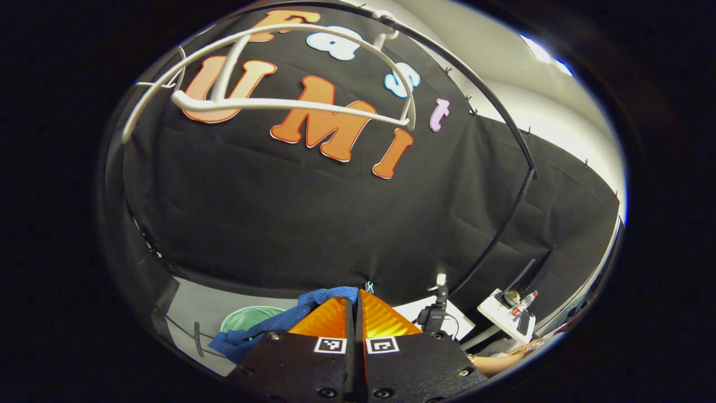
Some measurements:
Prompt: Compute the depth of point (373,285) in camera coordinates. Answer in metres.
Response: 1.311 metres

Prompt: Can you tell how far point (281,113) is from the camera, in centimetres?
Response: 49.8 centimetres

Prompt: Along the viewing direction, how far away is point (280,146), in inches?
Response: 22.2 inches

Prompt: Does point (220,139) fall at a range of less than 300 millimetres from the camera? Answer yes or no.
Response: no

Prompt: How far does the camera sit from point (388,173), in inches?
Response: 34.5 inches

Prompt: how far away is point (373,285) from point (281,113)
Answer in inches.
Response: 55.9 inches

